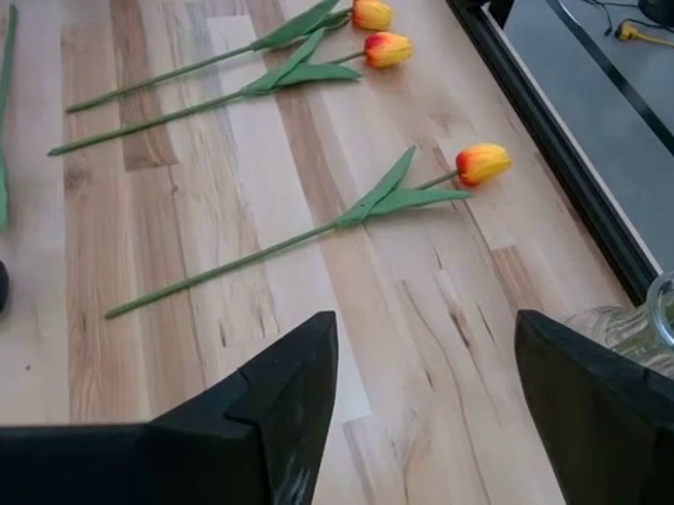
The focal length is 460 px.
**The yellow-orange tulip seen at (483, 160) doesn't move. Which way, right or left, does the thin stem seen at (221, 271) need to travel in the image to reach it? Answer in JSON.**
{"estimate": "right"}

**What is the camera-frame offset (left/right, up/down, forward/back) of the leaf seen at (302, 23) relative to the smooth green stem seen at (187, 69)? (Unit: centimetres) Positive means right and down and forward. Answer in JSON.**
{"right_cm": 9.9, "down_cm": -6.3, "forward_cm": 4.0}

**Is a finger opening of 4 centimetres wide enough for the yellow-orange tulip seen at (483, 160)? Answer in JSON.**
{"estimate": true}

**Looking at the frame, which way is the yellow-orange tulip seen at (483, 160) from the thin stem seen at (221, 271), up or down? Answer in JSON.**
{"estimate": "up"}

